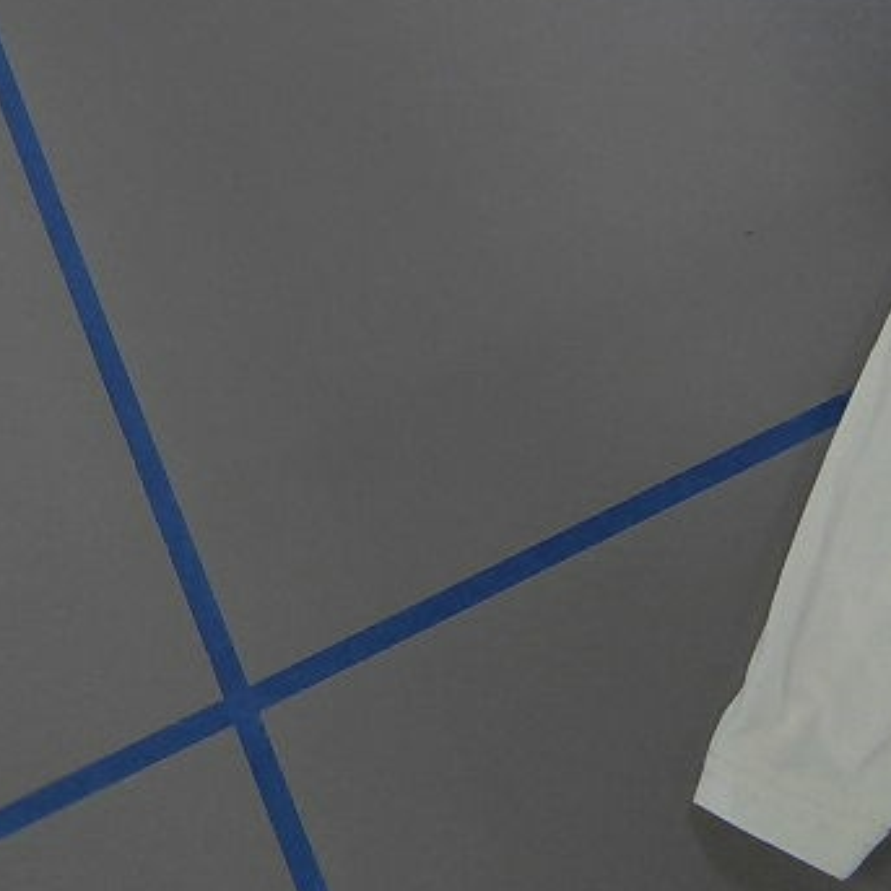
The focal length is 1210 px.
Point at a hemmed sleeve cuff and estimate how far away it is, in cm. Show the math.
Pixel: (824, 837)
Endpoints: (703, 781), (867, 855)
Size in the image = sqrt((867 - 703)^2 + (855 - 781)^2) = 180 px
Actual size: about 6.0 cm
Distance = focal length * actual size / size in the image = 1210 * 6.0 / 180 = 40.3 cm
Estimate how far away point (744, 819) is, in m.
0.423
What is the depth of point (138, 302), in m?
0.503
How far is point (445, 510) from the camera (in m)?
0.471
